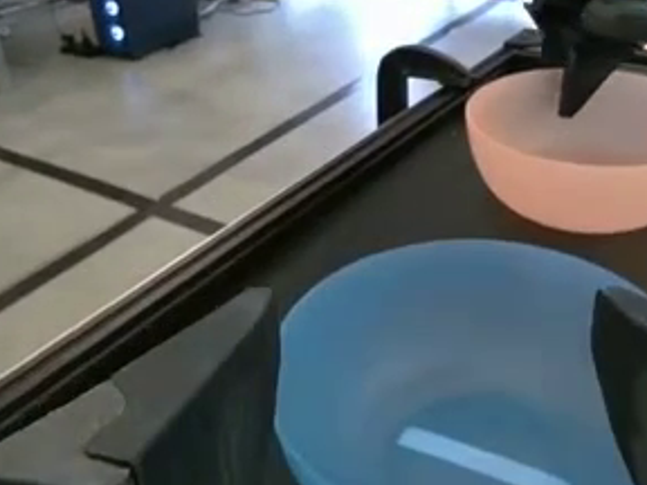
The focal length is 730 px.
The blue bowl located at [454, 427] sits 34 cm from the camera.
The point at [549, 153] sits 52 cm from the camera.
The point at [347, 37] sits 325 cm from the camera.
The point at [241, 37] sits 337 cm from the camera.
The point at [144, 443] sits 6 cm from the camera.
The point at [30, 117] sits 275 cm from the camera.
